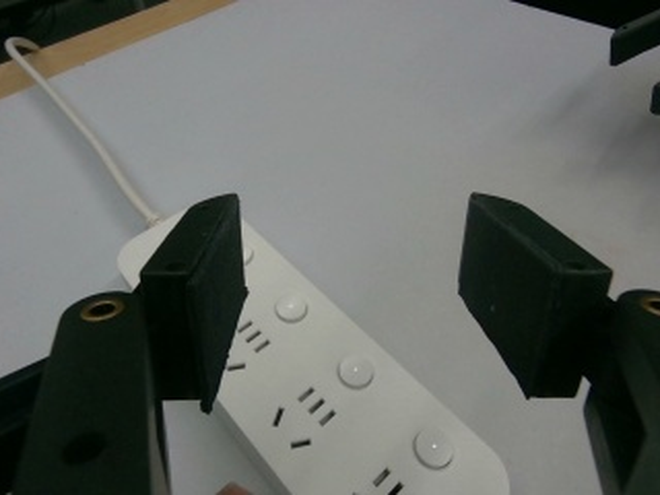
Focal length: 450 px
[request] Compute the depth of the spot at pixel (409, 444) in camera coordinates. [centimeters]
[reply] 17.3
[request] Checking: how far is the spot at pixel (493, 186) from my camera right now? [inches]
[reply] 12.3
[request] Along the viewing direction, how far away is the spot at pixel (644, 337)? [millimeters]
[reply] 67
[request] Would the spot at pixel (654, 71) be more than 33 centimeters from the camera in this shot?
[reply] Yes.
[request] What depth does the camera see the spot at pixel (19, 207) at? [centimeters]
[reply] 28.8
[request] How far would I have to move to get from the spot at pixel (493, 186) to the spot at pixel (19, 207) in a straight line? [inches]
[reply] 12.6
